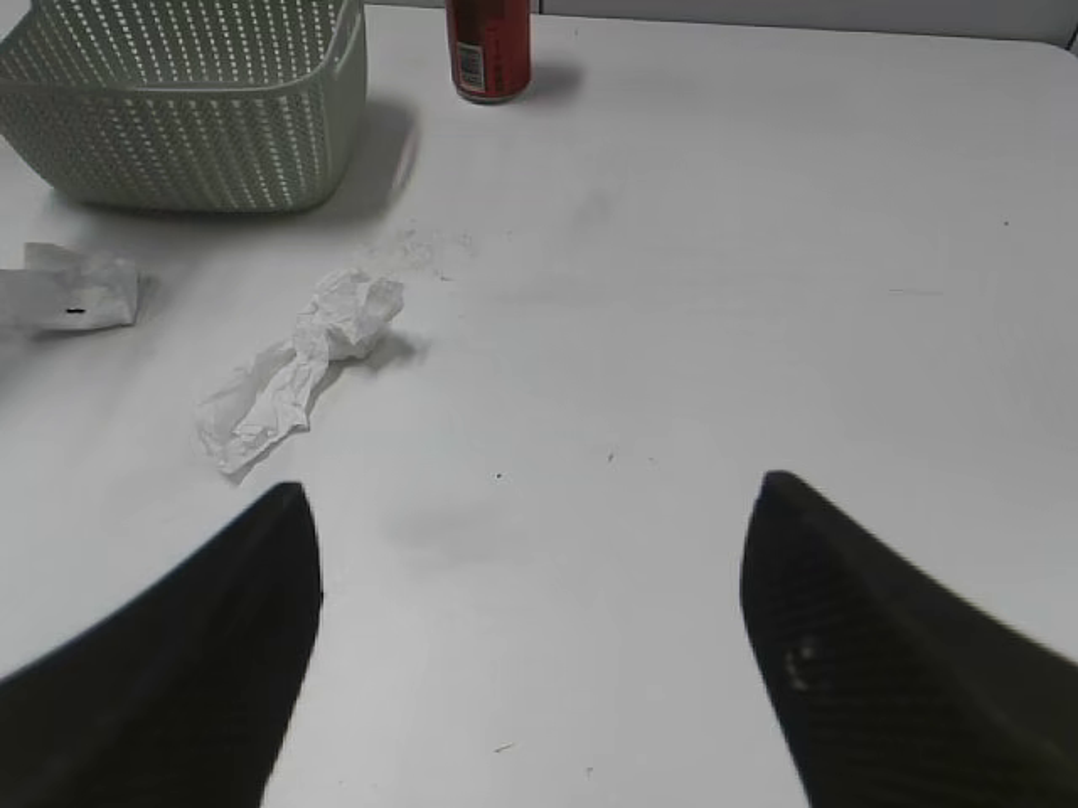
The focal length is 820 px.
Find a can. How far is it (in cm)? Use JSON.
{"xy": [487, 42], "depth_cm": 52.7}
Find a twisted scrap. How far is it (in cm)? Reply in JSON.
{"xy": [295, 369], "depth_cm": 41.2}
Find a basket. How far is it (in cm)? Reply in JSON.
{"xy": [187, 120], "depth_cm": 41.8}
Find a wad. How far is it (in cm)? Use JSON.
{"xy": [69, 285], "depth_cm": 44.0}
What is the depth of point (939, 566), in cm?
34.4
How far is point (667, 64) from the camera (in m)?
0.61
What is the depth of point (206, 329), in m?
0.43
